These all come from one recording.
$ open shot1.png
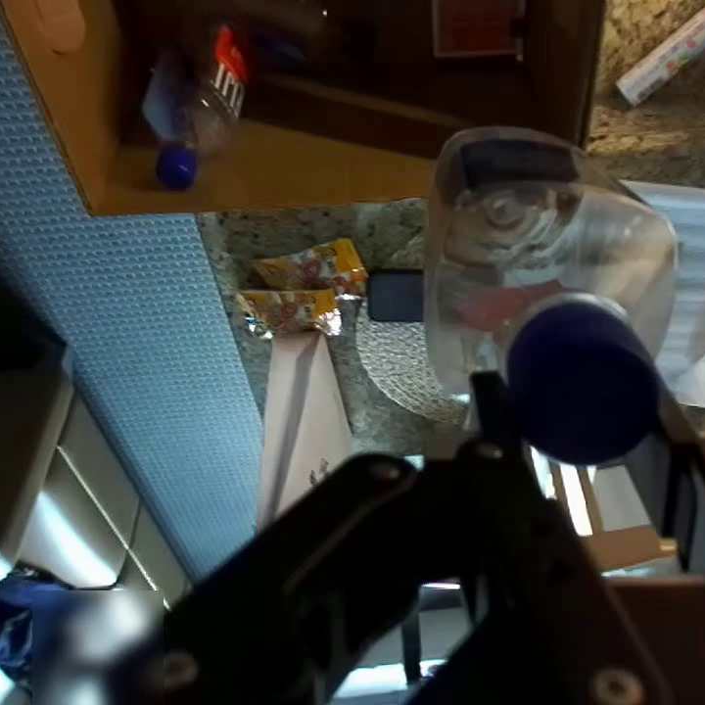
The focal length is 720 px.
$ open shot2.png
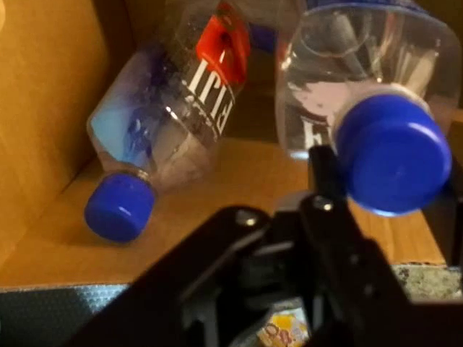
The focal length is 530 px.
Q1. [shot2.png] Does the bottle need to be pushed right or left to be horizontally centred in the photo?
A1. right

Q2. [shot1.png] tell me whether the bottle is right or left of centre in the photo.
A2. right

